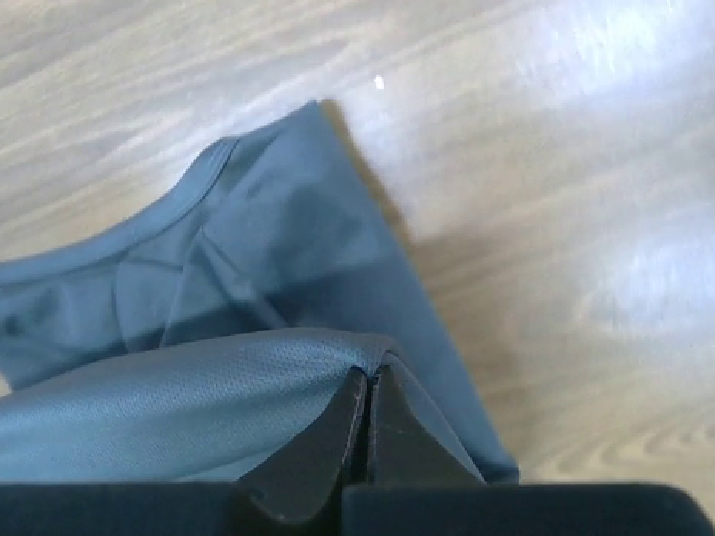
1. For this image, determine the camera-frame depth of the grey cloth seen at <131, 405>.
17.3 cm.
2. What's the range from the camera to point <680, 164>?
22.9 cm.
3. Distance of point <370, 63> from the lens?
24.7 cm.
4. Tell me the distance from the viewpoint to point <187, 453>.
17.9 cm.
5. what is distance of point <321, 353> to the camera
14.9 cm.
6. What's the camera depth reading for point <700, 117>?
22.3 cm.
